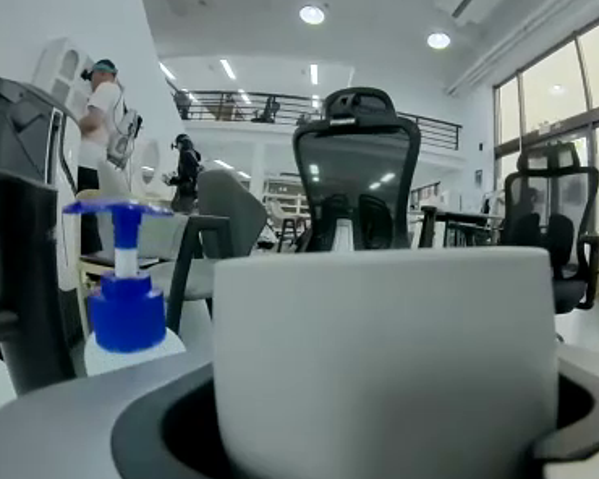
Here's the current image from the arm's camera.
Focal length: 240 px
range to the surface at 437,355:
0.055 m
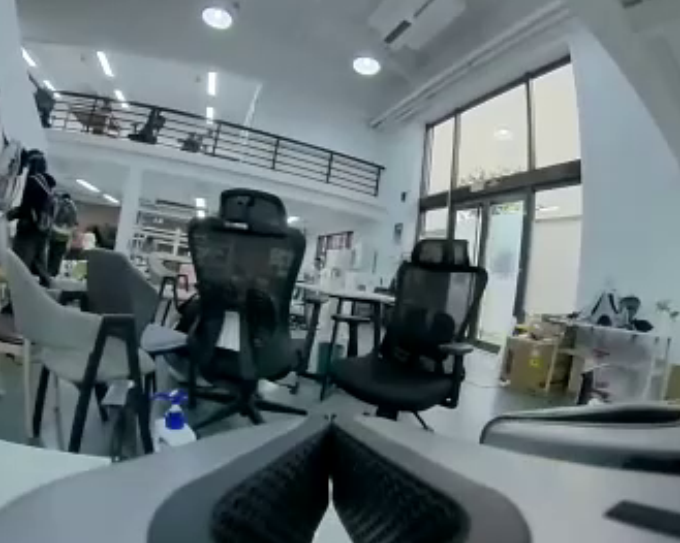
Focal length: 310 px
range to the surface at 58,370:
0.752 m
